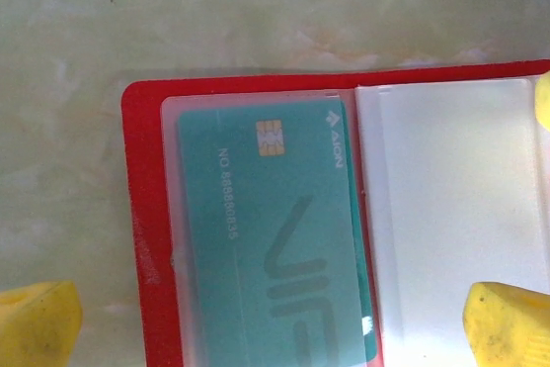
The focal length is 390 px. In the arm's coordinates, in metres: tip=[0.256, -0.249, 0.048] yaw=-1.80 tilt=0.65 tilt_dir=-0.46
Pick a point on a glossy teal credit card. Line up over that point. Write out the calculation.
Glossy teal credit card: at (267, 244)
Going straight down, the gripper lands at: (258, 262)
Error right in the picture: about 0.003 m
Error up in the picture: about 0.005 m
Picture right, in the arm's axes = (cos(yaw), sin(yaw)) = (cos(-1.80), sin(-1.80)) = (-0.227, -0.974)
Picture up, in the arm's axes = (-sin(yaw), cos(yaw)) = (0.974, -0.227)
Move = error right * picture right + error up * picture up = 0.003 * (-0.227, -0.974) + 0.005 * (0.974, -0.227) = (0.004, -0.004) m
Goal = tip + move = (0.256, -0.249) + (0.004, -0.004) = (0.260, -0.253) m
Length of the move = sqrt(0.004^2 + (-0.004)^2) = 0.006 m
Lined up before the move (within 0.02 m)? 0.006 < 0.02, so yes
